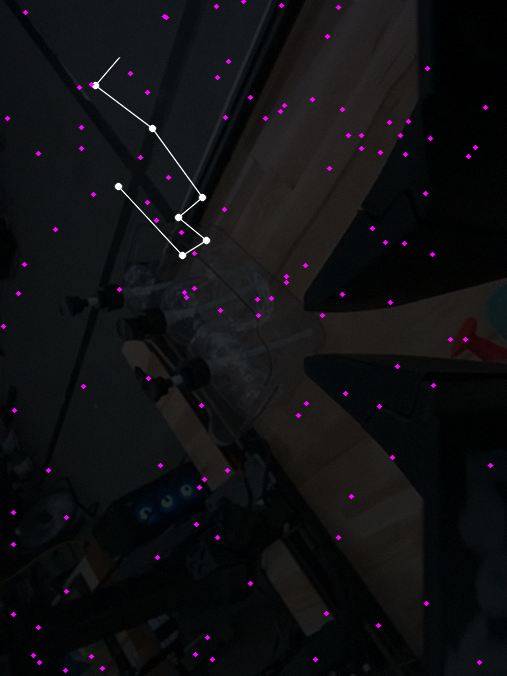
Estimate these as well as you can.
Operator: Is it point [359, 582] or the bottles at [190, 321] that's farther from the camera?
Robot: Probably point [359, 582].
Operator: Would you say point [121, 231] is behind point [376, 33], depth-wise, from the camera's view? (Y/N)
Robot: Y
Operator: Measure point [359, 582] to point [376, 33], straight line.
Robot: Roughly 2ft.
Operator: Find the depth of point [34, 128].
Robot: Depth: 9ft.
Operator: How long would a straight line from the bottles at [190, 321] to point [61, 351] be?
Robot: Roughly 10ft in a straight line.
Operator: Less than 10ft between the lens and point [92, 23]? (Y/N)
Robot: Y
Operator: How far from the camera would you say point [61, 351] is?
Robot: Its depth is about 11ft.
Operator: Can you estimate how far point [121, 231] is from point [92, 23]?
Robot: 3ft or so.
